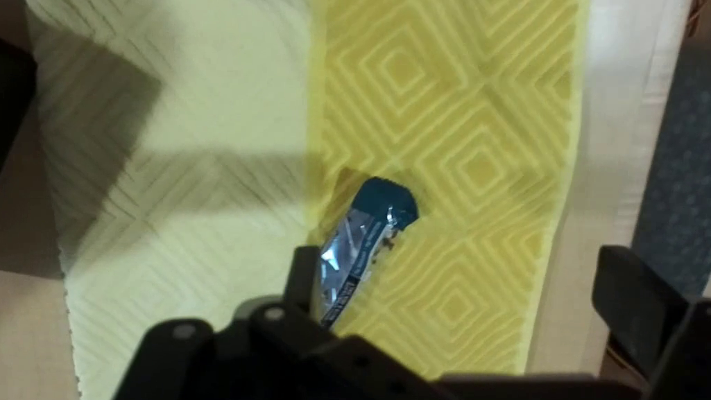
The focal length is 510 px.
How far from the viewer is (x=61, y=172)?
0.315m

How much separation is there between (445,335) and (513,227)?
0.100 metres

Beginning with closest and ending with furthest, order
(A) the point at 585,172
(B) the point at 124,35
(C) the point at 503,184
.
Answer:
(B) the point at 124,35
(C) the point at 503,184
(A) the point at 585,172

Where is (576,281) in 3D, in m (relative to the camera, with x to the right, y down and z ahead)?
(0.168, 0.062, 0.381)

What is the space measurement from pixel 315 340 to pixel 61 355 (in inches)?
13.51

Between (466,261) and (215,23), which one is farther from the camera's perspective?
(466,261)

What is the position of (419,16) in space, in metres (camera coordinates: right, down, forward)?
(0.037, -0.105, 0.295)

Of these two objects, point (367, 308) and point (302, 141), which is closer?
point (302, 141)

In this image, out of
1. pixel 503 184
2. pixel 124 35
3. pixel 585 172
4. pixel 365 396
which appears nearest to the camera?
pixel 365 396

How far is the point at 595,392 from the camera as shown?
91 mm

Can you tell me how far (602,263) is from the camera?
15.5 cm

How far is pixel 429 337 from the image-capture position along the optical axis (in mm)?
378

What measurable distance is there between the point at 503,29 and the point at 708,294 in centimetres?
68.0

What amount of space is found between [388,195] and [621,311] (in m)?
0.179

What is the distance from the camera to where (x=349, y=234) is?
318 mm

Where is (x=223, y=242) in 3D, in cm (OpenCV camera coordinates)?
(-8.7, 2.9, 33.9)

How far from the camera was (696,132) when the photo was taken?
667 mm

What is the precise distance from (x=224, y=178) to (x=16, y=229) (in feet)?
0.460

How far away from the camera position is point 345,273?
0.320 metres

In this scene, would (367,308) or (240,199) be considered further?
(367,308)

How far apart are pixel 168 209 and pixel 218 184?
36 mm

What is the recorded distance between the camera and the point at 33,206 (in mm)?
330

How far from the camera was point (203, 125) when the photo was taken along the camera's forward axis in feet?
1.034
